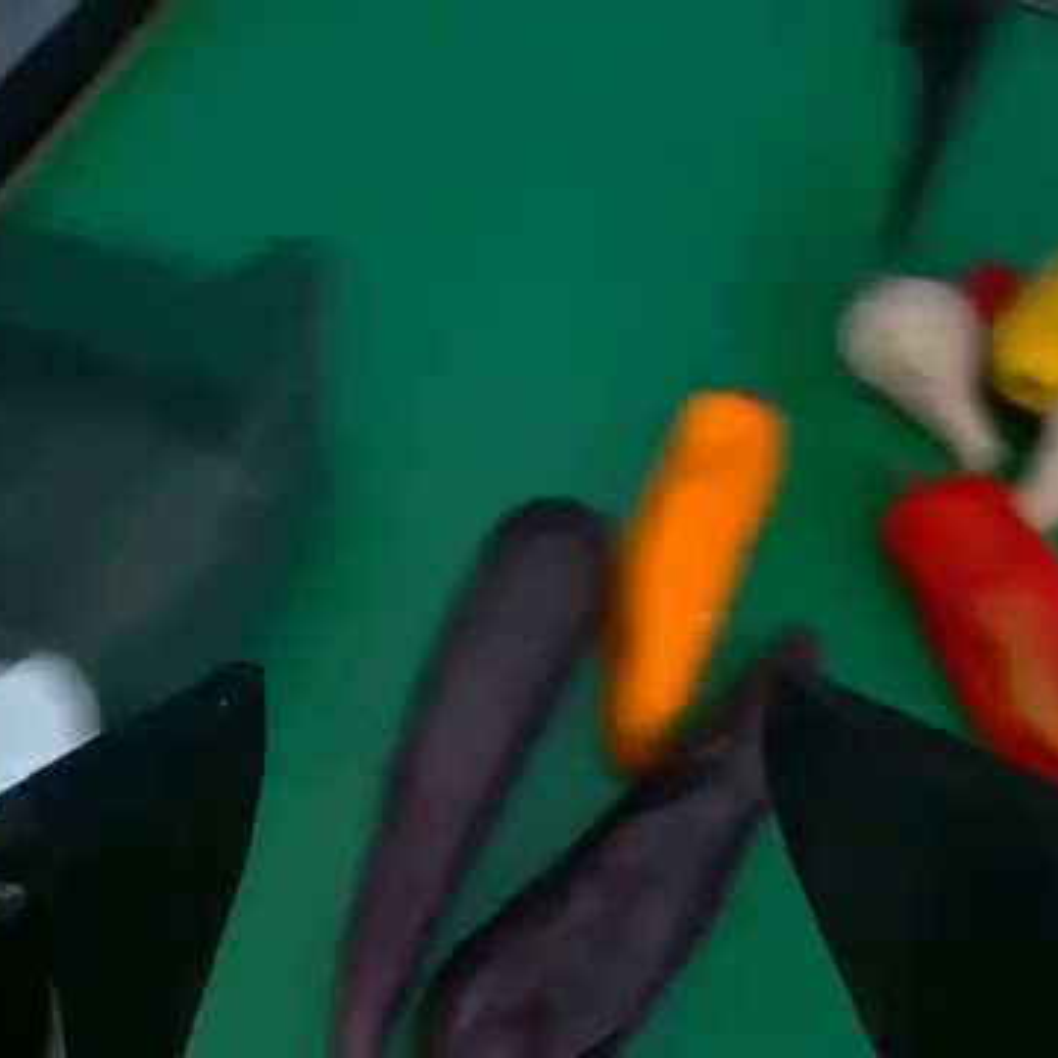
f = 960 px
Teleop here, how wide is the carrot seen at (712, 486) so I can set the jaws? (Unit: mm) Tell me briefly.

Around 32mm, I'd say.

Please estimate the real-world length of the carrot seen at (712, 486), taking its longest visible dimension. (Unit: mm) Tell me briefly.

That's around 116mm.

Need depth of the thicker eggplant seen at (524, 627) from the camera. (Unit: mm) Tell me briefly.

Estimated at 255mm.

